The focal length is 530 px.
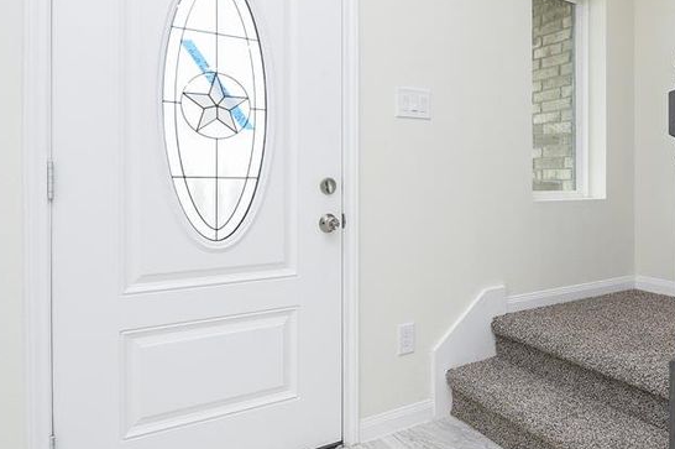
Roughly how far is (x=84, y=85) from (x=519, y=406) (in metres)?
1.84

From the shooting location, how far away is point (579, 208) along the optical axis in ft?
9.06

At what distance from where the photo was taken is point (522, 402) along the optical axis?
6.58 ft

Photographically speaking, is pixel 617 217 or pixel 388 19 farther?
pixel 617 217

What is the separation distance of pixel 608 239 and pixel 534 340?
3.51ft

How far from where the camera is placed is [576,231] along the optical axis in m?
2.76

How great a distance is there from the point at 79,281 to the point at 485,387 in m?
1.52

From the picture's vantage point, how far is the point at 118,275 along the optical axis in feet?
5.92

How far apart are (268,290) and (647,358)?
4.49 feet

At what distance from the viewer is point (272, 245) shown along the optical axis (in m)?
2.01

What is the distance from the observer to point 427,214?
2.30 m

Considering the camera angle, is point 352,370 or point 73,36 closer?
point 73,36

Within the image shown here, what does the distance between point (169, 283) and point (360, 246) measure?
2.31 feet

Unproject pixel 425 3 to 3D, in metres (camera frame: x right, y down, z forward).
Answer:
(0.38, -0.96, 2.21)

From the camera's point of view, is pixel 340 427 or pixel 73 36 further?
pixel 340 427

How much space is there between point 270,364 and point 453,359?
32.9 inches

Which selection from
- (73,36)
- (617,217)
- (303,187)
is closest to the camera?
(73,36)

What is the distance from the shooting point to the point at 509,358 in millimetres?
2400

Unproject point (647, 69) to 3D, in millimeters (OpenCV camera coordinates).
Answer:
(1803, -896, 2842)

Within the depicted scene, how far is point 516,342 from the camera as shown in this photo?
2345 mm

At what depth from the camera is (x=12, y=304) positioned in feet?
5.60

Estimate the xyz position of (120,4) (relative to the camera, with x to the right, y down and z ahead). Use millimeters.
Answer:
(-675, -700, 1742)

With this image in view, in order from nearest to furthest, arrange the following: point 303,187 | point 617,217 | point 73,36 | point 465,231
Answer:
point 73,36 → point 303,187 → point 465,231 → point 617,217
